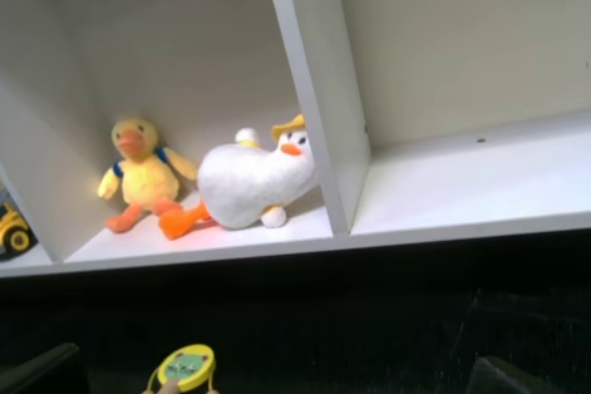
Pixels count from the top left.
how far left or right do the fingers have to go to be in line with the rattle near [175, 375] Left: 0.09 m
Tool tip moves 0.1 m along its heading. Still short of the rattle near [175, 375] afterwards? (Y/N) Y
